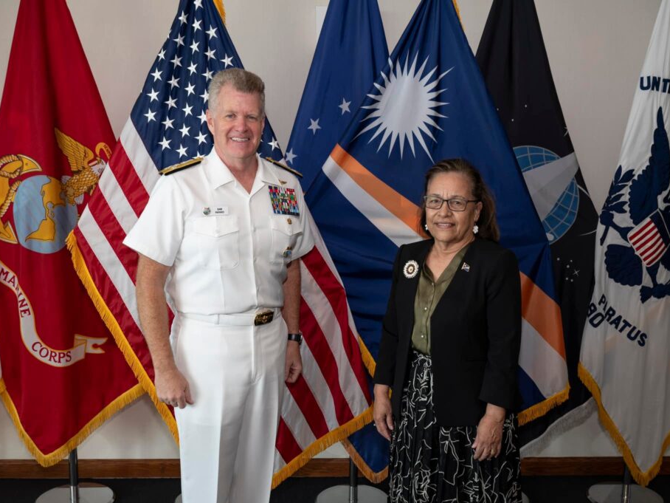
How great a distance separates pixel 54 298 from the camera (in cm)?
239

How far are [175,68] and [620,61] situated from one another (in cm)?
214

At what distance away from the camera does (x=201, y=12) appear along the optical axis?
7.79 feet

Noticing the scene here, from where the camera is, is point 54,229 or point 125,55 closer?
point 54,229

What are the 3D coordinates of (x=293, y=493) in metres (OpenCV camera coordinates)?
(-0.20, 1.18, 2.86)

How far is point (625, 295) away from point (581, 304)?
181 millimetres

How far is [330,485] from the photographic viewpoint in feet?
9.61

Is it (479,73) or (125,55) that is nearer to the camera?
(479,73)

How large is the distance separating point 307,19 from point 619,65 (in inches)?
61.8

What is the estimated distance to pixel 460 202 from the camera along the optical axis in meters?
1.64

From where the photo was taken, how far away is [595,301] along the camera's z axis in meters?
2.47

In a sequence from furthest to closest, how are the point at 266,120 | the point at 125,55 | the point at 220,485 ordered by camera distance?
1. the point at 125,55
2. the point at 266,120
3. the point at 220,485

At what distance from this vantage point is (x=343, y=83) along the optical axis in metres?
2.54

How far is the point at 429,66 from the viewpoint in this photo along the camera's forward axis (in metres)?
2.35

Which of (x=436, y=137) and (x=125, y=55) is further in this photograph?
(x=125, y=55)

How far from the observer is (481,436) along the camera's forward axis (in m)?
1.55

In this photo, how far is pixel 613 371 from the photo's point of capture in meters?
2.48

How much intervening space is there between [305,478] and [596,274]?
5.71 feet

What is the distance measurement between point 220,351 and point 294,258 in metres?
0.44

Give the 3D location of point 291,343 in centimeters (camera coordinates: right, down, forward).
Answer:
(-15, 31, 200)

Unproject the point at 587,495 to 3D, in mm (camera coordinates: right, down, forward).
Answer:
(1221, 1180, 2794)

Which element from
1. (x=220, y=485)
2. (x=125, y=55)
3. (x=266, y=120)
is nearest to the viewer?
(x=220, y=485)

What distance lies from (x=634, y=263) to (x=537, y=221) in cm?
52
